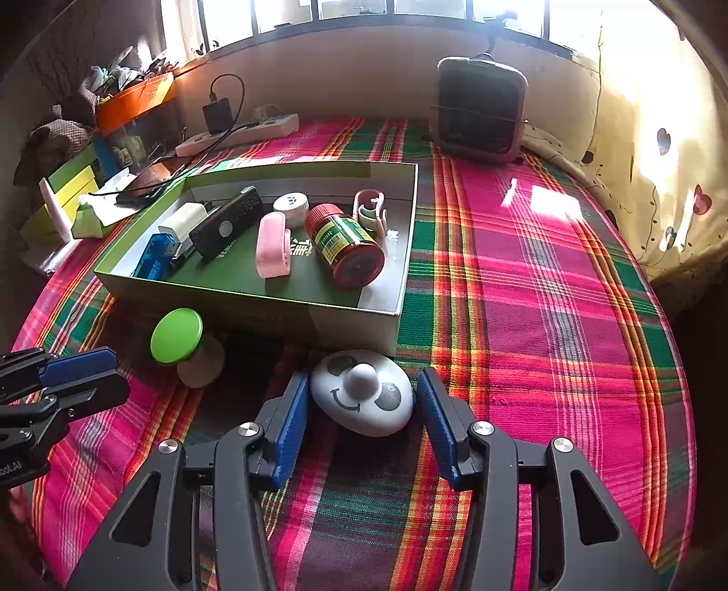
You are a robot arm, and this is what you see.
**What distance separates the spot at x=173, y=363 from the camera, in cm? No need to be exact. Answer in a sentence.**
The spot at x=173, y=363 is at a depth of 11 centimeters.

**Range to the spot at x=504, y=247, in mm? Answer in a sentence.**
The spot at x=504, y=247 lies at roughly 188 millimeters from the camera.

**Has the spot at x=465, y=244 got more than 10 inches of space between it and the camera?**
no

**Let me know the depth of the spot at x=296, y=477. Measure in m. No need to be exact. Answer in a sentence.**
Along the camera's viewing axis, the spot at x=296, y=477 is 0.10 meters out.

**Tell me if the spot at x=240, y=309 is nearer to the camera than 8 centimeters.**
no

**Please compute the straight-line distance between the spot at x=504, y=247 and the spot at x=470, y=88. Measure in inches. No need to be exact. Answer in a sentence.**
The segment joining the spot at x=504, y=247 and the spot at x=470, y=88 has a length of 8 inches.

